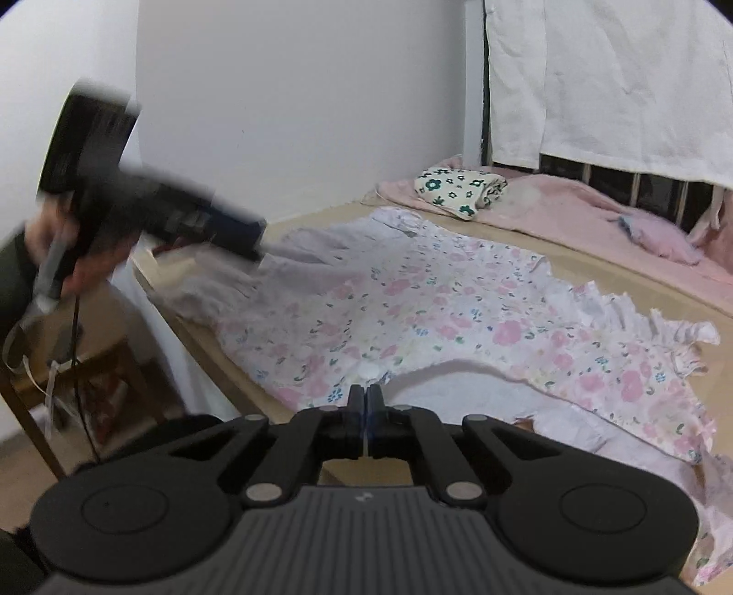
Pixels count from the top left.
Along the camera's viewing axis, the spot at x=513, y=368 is 8.9 inches out.
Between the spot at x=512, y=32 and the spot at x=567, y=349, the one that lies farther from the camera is the spot at x=512, y=32.
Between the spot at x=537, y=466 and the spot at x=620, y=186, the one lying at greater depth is the spot at x=620, y=186.
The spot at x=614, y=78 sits 18.0 inches from the camera.
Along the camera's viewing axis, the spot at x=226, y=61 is 15.2 inches out.
